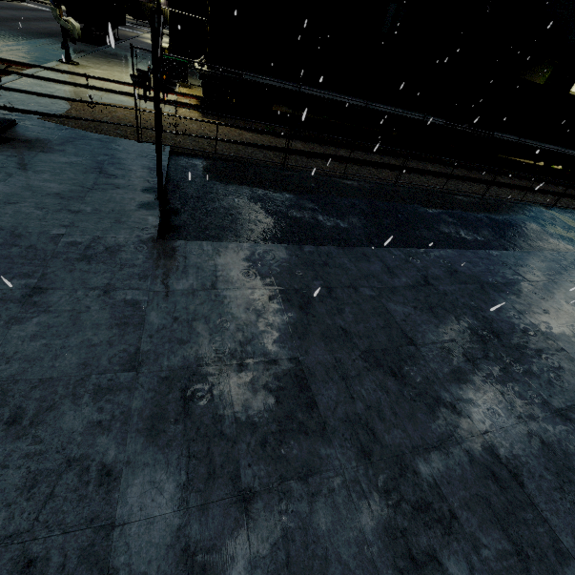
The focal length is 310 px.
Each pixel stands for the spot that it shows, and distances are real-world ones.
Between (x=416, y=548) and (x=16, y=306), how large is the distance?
4476 millimetres

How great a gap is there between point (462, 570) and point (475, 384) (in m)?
2.09

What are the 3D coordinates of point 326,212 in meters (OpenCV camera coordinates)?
(1.02, -1.96, 7.90)

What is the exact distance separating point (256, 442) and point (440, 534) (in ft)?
5.51

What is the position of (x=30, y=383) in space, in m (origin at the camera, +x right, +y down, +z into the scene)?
(-2.31, 0.86, 2.75)

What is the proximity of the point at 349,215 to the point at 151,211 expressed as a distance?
4.87 m

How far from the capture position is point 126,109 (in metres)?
10.0

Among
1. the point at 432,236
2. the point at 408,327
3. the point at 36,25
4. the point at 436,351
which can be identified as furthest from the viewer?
the point at 36,25

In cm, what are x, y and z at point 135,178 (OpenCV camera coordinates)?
(-318, -229, 639)

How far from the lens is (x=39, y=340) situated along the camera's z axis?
10.2 feet

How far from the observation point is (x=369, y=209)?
8.56 m

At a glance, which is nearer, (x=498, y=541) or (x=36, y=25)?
(x=498, y=541)

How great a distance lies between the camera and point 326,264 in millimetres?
5381

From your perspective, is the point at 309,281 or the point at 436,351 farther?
the point at 309,281

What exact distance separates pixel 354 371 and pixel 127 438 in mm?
2413

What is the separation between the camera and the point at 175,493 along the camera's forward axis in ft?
7.73

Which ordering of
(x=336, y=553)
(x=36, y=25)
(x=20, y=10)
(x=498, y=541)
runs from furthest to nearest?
(x=20, y=10) → (x=36, y=25) → (x=498, y=541) → (x=336, y=553)

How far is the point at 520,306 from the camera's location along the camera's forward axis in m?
5.72

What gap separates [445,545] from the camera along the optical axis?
8.12ft

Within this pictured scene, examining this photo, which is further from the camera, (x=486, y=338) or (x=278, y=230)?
(x=278, y=230)

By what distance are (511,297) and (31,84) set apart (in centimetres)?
1532

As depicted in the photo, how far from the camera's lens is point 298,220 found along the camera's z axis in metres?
7.32

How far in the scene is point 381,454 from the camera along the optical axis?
2945 mm
